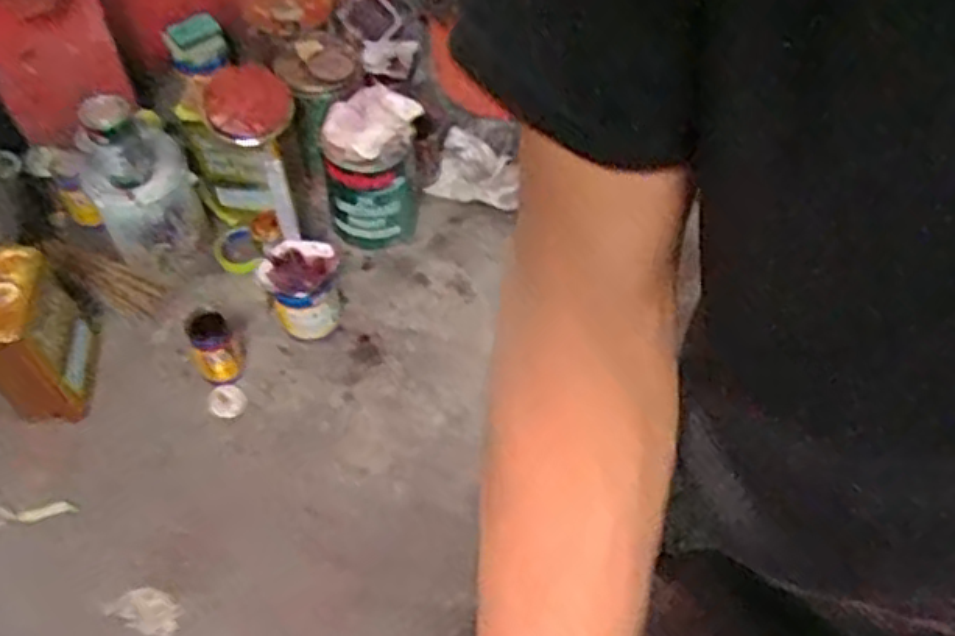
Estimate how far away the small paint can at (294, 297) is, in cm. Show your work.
Opposite edges: (300, 239), (300, 341)
Real span ~ 17.8 cm
Apparent span = 341 - 239 = 102 px
Focal length ~ 900 px
Depth = focal length * real span / apparent span = 900 * 17.8 / 102 = 157.1 cm
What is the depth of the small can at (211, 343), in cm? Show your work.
Opposite edges: (204, 310), (229, 385)
Real span ~ 13.3 cm
Apparent span = sqrt((229 - 204)**2 + (385 - 310)**2) = 79 px
Depth = focal length * real span / apparent span = 900 * 13.3 / 79 = 151.5 cm
